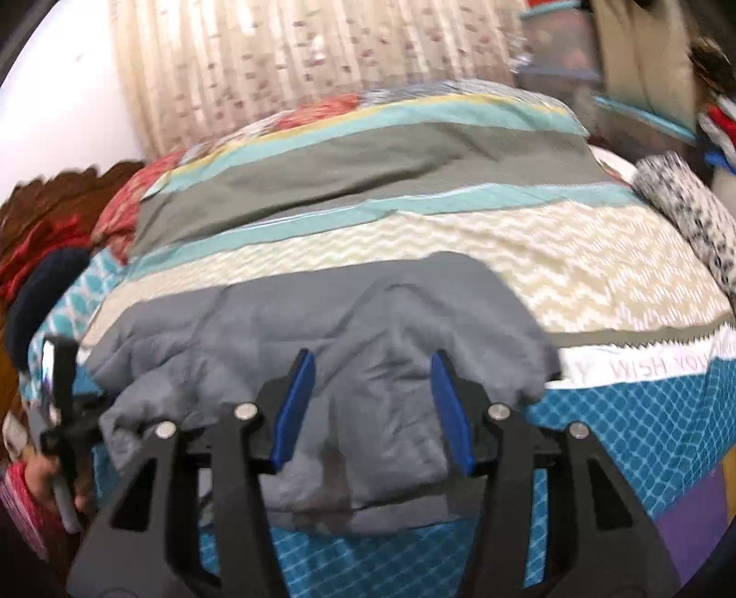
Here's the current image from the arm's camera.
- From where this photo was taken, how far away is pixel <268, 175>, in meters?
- 0.653 m
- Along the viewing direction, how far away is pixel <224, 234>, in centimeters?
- 63.8 cm
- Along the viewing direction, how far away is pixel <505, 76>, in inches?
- 38.5 in
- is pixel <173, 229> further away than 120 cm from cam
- no
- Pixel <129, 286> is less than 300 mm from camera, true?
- no
